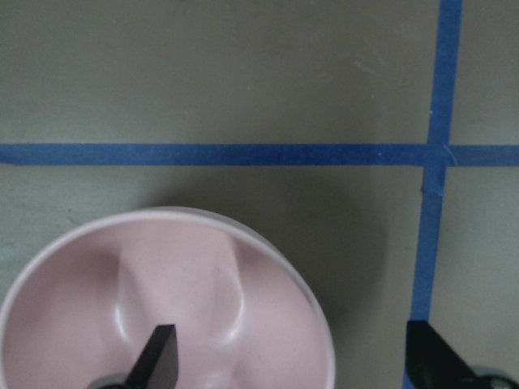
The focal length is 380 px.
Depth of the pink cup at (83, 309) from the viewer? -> 6.5 in, roughly.
